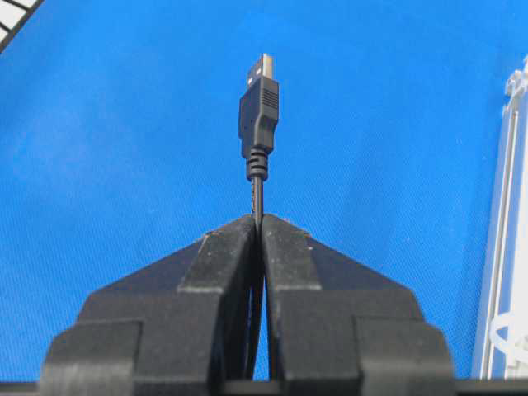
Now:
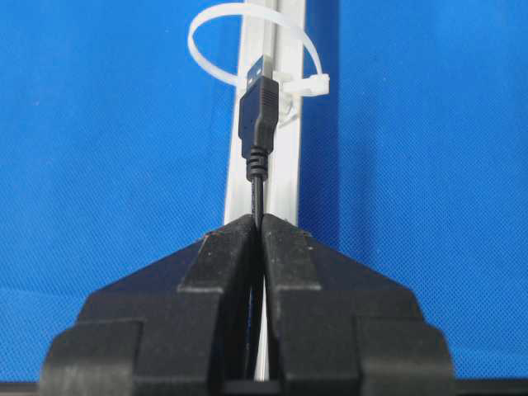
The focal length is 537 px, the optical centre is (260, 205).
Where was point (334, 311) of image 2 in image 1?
on the gripper
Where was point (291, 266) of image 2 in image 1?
on the gripper
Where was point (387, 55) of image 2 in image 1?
out of view
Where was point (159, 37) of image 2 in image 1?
[400, 241]
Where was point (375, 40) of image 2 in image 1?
out of view
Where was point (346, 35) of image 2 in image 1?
out of view
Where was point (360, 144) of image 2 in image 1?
out of view
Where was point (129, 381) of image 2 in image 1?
on the gripper
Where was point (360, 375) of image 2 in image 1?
on the gripper
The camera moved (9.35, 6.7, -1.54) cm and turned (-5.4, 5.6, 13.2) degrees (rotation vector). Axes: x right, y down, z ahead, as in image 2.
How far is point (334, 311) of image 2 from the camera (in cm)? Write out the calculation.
Same point in image 1: it moves with the camera, so can't triangulate
Depth: about 8.8 cm
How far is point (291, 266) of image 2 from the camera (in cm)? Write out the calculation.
Same point in image 1: it moves with the camera, so can't triangulate
Depth: about 10.3 cm
